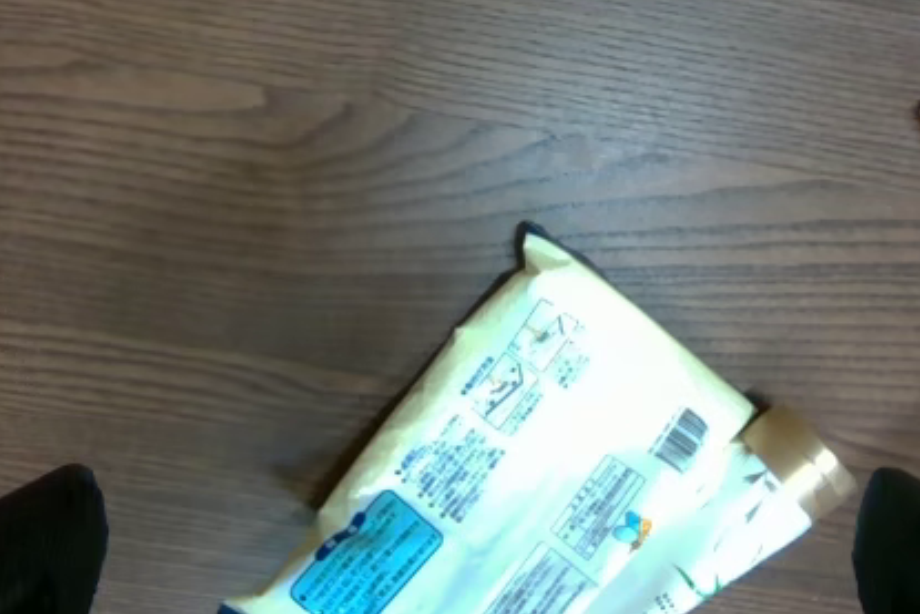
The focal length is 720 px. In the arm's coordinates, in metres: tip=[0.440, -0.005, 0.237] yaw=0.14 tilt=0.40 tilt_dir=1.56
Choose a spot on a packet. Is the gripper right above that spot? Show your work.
Packet: at (550, 448)
Where the gripper would land: (433, 291)
Offset right in the picture ≈ 0.051 m
Offset up in the picture ≈ -0.065 m
Picture right, in the arm's axes = (cos(yaw), sin(yaw)) = (cos(0.14), sin(0.14)) = (0.990, 0.140)
Picture up, in the arm's axes = (-sin(yaw), cos(yaw)) = (-0.140, 0.990)
Move = offset right × picture right + offset up × picture up = 0.051 × (0.990, 0.140) + (-0.065) × (-0.140, 0.990) = (0.060, -0.057) m
Goal = tip + move = (0.440, -0.005) + (0.060, -0.057) = (0.500, -0.062) m
Length of the move = √(0.060² + (-0.057)²) = 0.083 m
Lined up (within 0.02 m)? 0.083 ≥ 0.02, so no
